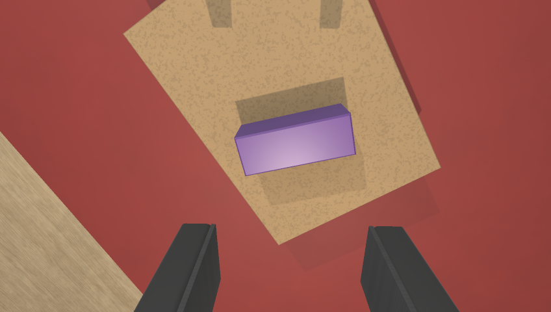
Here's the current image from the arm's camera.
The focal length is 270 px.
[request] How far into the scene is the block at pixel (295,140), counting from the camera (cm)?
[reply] ~17.7 cm.
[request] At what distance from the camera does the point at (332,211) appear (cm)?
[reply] ~23.6 cm.
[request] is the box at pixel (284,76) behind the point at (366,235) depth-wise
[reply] No.
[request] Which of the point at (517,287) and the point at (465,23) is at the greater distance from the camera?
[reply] The point at (517,287).
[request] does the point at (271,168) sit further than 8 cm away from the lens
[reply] Yes.
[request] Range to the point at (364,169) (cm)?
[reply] ~22.1 cm.
